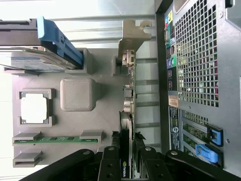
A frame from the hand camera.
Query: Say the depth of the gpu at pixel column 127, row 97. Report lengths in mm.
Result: 152
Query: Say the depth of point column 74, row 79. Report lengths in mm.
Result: 127
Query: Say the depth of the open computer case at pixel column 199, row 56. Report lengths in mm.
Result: 161
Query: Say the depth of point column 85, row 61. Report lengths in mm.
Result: 226
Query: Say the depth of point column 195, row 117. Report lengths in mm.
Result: 179
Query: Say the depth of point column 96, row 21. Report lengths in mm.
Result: 269
